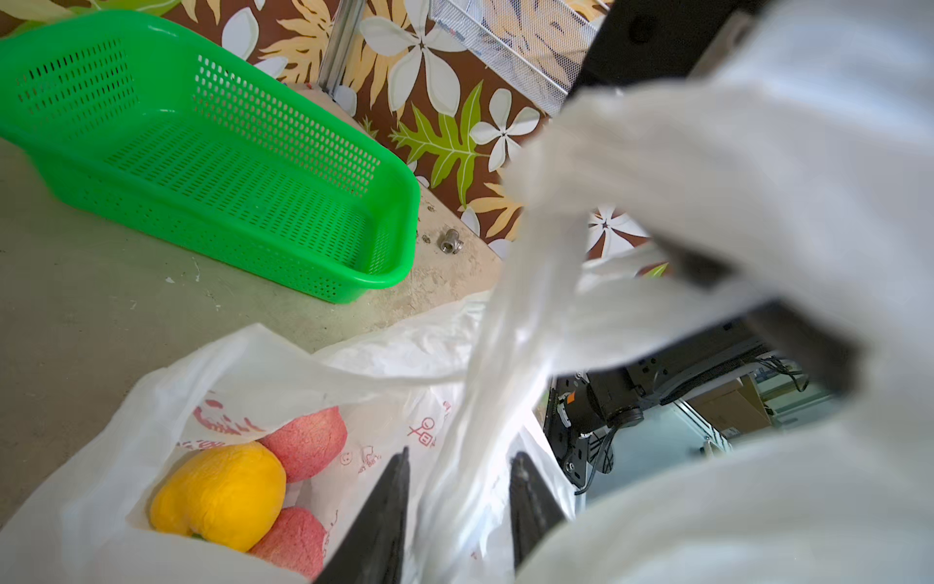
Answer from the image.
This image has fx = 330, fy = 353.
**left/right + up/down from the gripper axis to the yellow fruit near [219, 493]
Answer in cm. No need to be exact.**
15 left / 11 down

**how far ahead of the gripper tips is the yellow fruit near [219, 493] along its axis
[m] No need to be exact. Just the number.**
0.06

